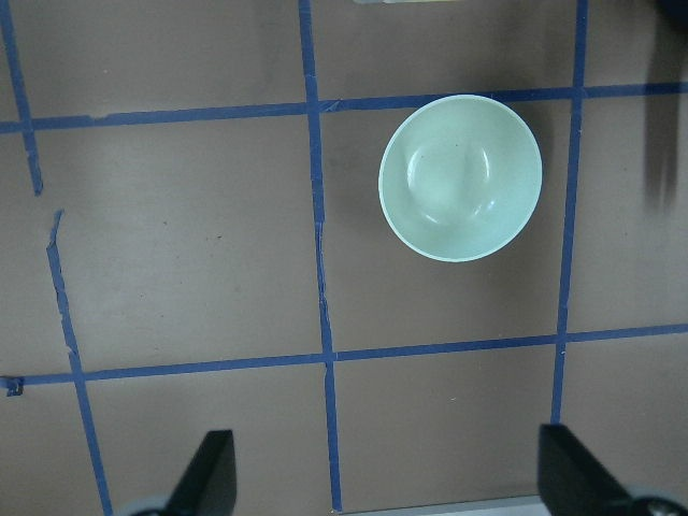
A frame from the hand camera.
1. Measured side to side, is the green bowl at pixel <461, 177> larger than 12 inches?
no
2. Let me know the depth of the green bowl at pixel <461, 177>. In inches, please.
The estimated depth of the green bowl at pixel <461, 177> from the camera is 17.9 inches.
